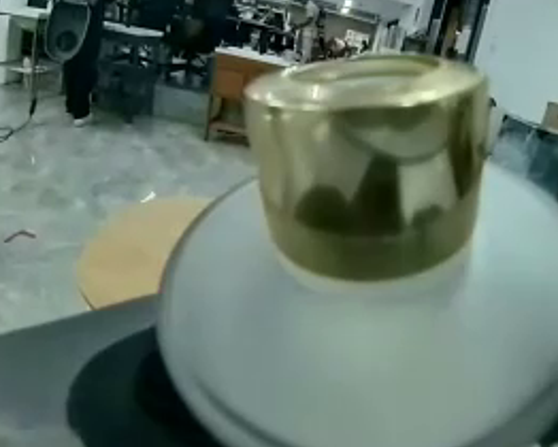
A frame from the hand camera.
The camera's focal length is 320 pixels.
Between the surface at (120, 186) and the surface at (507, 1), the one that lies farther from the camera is the surface at (507, 1).
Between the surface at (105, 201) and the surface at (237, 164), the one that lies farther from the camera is the surface at (237, 164).
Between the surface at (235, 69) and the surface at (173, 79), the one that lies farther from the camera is the surface at (173, 79).
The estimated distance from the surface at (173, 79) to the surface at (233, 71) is 1.06 m.
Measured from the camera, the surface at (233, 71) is 2.21 m away.
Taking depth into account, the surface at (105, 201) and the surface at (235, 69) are 1.26 m apart.
